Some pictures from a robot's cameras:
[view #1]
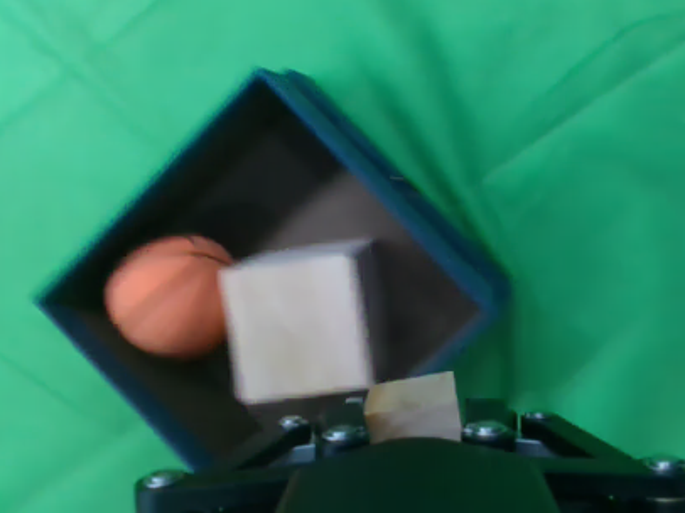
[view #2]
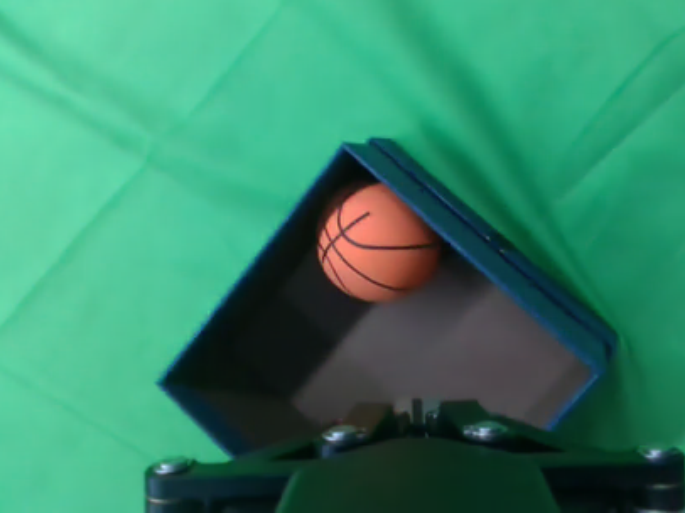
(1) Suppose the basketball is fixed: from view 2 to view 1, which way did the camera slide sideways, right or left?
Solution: Right
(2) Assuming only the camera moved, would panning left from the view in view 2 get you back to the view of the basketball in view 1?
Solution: No
